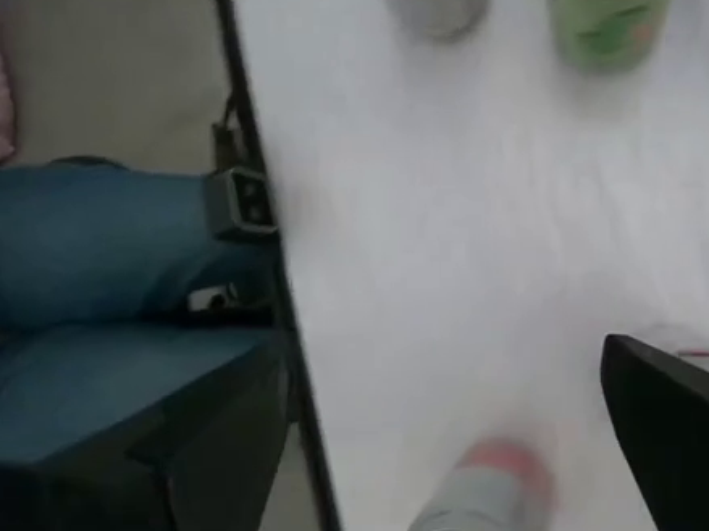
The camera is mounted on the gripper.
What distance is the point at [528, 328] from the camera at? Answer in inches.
roughly 13.0 in
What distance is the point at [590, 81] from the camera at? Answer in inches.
roughly 12.6 in
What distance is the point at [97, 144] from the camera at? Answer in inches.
roughly 65.0 in
